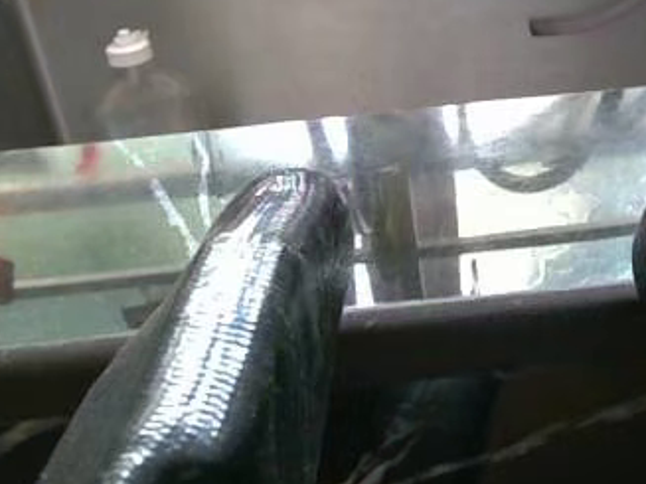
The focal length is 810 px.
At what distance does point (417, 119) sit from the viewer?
18.3cm

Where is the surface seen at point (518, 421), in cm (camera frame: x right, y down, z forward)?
(3.1, 2.9, 12.7)

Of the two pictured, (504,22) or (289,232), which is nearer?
(289,232)

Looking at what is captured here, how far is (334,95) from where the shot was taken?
0.62 meters

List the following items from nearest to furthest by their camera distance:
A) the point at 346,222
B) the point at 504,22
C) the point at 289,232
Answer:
the point at 289,232 < the point at 346,222 < the point at 504,22

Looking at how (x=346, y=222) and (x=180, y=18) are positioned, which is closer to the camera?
(x=346, y=222)

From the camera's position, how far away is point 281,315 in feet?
0.23

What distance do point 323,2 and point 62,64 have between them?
8.05 inches

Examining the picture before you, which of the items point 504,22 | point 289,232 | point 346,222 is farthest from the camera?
point 504,22

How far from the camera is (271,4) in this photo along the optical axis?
23.19 inches

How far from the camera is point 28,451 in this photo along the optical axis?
0.466 ft

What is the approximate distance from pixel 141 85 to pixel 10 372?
45.2cm

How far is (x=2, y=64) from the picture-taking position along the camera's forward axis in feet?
1.91

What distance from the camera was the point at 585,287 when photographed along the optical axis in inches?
4.60

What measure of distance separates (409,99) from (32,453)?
51.1 cm

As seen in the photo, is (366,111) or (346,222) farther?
(366,111)

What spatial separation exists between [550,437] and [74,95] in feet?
1.90

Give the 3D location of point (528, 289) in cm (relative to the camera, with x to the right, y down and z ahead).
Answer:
(3.1, 0.7, 12.0)

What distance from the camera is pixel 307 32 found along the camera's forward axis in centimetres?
59.7

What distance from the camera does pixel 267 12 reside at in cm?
59.3

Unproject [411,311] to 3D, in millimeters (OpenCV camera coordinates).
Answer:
(14, 10, 122)

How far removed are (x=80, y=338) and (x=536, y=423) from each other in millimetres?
74
